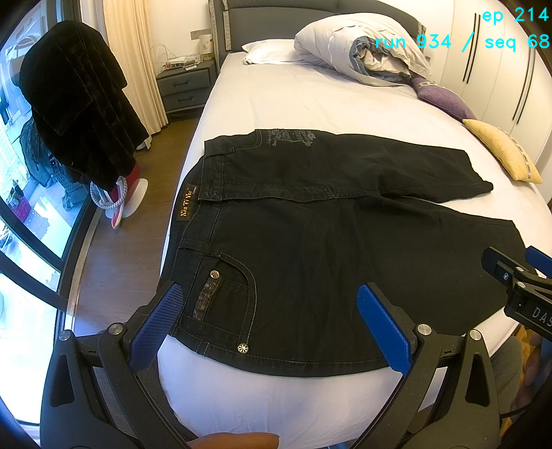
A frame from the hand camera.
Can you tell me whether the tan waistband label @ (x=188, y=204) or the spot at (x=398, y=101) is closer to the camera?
The tan waistband label @ (x=188, y=204).
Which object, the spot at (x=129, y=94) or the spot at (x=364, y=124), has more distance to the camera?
The more distant is the spot at (x=129, y=94).
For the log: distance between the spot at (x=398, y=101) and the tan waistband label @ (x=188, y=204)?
Best guess: 91.3 centimeters.
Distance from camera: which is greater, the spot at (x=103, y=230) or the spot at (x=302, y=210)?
Farther: the spot at (x=103, y=230)
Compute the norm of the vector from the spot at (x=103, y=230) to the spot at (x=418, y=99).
About 187.4 centimeters, straight-line.
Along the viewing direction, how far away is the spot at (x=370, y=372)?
I'd estimate 18.7 centimeters.
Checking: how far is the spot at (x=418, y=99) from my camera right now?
Estimated at 76.8 centimeters.
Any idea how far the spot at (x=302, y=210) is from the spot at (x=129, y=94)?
Roughly 160.6 centimeters.
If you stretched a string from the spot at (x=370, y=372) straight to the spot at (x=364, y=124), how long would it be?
roughly 59.7 centimeters
